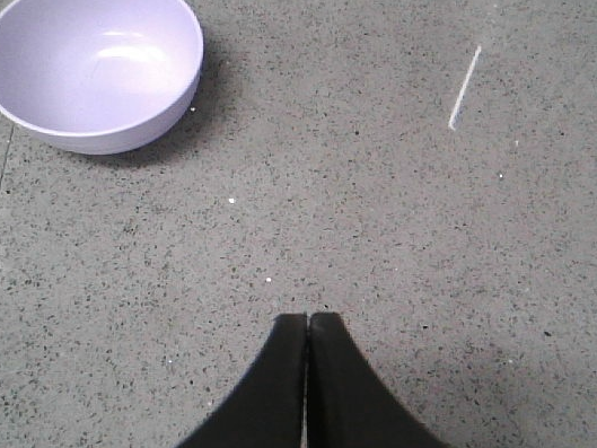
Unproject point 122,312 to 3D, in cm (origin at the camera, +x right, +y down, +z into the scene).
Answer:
(-10.3, 5.2, 33.3)

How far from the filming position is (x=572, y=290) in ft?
1.143

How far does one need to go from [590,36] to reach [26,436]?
0.482 meters

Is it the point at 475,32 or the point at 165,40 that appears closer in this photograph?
the point at 165,40

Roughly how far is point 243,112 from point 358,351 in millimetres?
322

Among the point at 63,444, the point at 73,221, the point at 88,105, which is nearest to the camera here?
the point at 63,444

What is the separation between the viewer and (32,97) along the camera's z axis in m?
0.366

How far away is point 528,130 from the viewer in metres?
0.403

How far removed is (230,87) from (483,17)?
216 millimetres

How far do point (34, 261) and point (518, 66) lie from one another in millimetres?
370

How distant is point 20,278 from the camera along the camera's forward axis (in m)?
0.341

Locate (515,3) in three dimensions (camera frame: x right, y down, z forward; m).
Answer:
(0.179, -0.182, 0.461)

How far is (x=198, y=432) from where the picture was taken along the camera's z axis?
2.94 inches

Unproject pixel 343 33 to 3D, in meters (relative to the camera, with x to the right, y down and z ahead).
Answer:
(0.036, -0.150, 0.439)

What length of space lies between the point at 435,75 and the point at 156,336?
275mm

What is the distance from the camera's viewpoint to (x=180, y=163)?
0.379 meters

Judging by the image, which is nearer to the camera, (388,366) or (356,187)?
(388,366)

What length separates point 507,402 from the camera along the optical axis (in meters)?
0.318

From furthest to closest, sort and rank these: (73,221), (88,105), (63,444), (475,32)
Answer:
(475,32) → (88,105) → (73,221) → (63,444)

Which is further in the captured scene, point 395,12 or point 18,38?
point 395,12

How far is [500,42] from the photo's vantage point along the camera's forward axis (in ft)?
1.445

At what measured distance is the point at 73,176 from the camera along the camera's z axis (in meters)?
0.372

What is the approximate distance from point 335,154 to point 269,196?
0.057 meters
